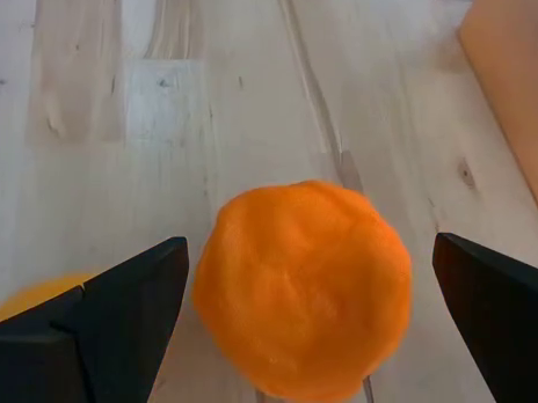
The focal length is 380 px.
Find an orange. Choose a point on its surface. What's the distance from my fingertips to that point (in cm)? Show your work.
Where the fingertips would meet: at (320, 256), depth: about 10.9 cm
Orange: at (303, 280), depth: about 11.2 cm
Ahead = object depth - fingertip depth = 11.2 - 10.9 = 0.3 cm
Right of the fingertips: about -0.5 cm
Down from the fingertips: about 0.8 cm
Total distance = sqrt(ahead^2 + right^2 + down^2) = sqrt(0.3^2 + (-0.5)^2 + 0.8^2) = 1.0 cm
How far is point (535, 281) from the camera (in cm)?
7.5
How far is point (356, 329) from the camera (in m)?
0.108
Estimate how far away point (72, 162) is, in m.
0.169
